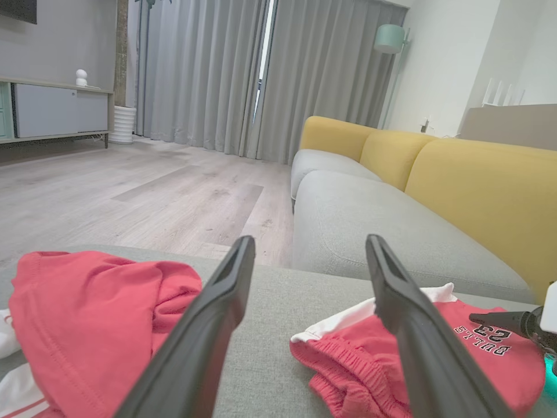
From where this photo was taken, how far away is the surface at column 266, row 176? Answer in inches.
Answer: 110.8 inches
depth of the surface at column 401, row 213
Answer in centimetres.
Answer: 89.7 centimetres
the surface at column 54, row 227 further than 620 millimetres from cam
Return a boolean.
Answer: true
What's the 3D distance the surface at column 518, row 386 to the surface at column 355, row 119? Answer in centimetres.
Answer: 356.6 centimetres
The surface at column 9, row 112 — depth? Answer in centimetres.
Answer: 171.0 centimetres
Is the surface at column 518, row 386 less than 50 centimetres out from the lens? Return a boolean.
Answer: true
